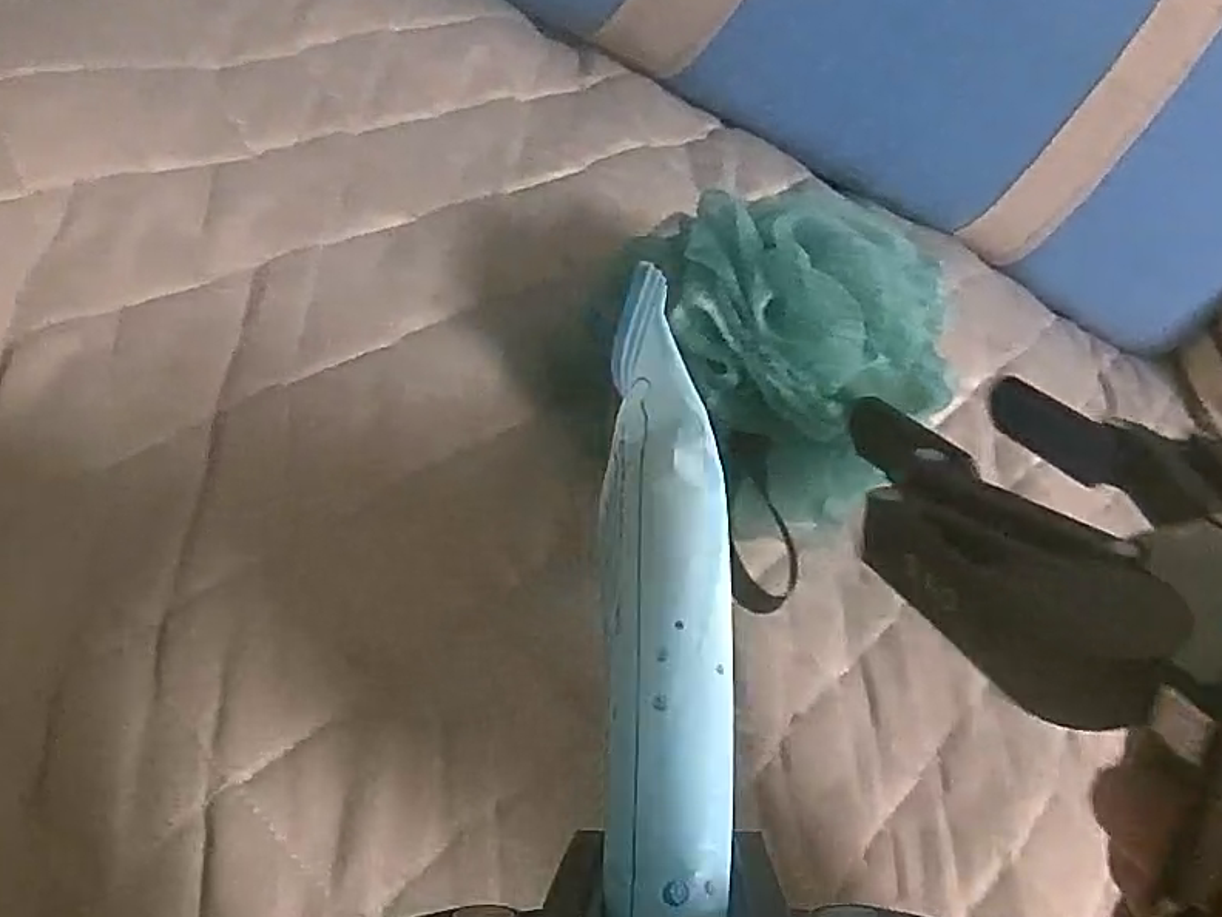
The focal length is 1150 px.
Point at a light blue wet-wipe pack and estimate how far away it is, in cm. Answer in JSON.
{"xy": [661, 541], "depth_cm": 11.3}
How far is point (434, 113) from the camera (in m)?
0.392
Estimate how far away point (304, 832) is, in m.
0.241
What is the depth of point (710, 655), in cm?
11.2
